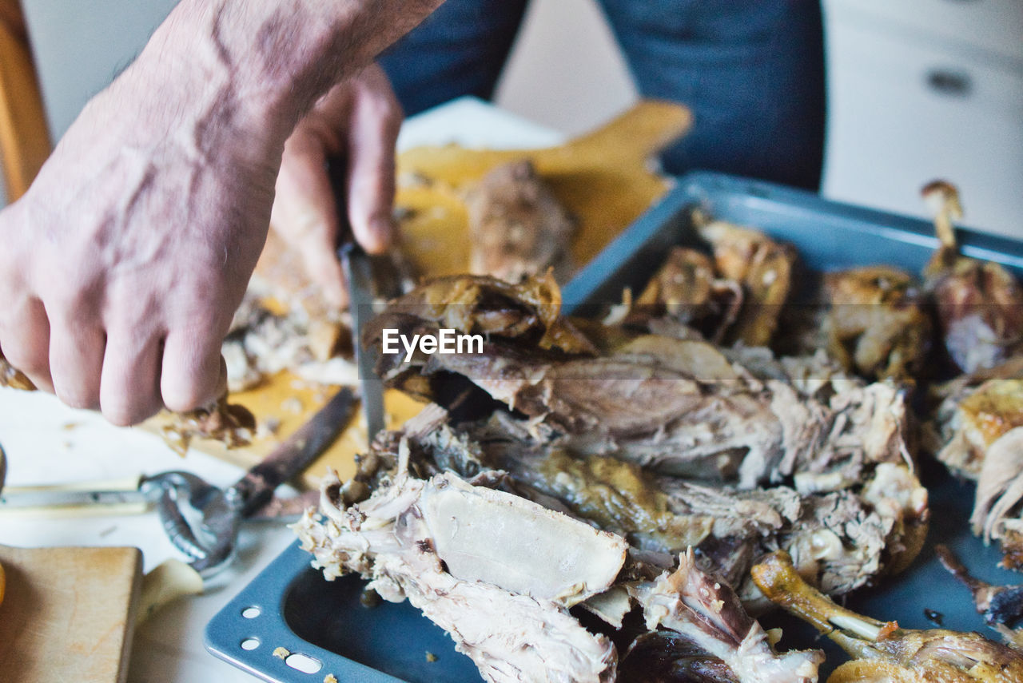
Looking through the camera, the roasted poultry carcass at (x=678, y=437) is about 494 millimetres away.
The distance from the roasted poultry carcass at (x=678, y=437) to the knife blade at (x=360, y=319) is 162 millimetres.
